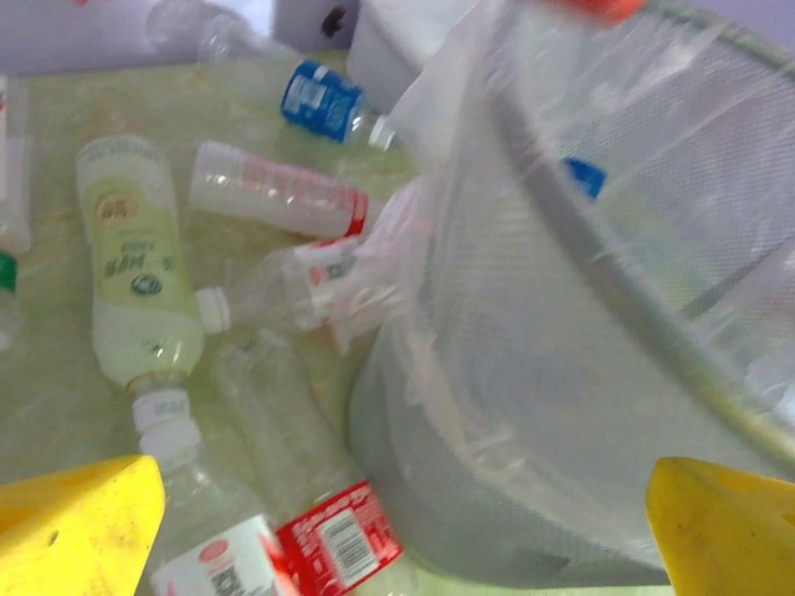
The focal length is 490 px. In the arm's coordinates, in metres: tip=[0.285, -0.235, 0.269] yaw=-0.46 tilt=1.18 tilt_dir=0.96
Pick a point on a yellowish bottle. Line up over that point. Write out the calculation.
Yellowish bottle: pixel (132, 281)
Going straight down, the gripper lands at: (275, 577)
Error right in the picture ≈ -0.114 m
Error up in the picture ≈ 0.153 m
Picture right, in the arm's axes = (cos(yaw), sin(yaw)) = (cos(-0.46), sin(-0.46)) = (0.896, -0.444)
Picture up, in the arm's axes = (-sin(yaw), cos(yaw)) = (0.444, 0.896)
Move = error right × picture right + error up × picture up = -0.114 × (0.896, -0.444) + 0.153 × (0.444, 0.896) = (-0.034, 0.188) m
Goal = tip + move = (0.285, -0.235) + (-0.034, 0.188) = (0.251, -0.047) m
Length of the move = √((-0.034)² + 0.188²) = 0.191 m
Lined up before the move (within 0.02 m)? 0.191 ≥ 0.02, so no
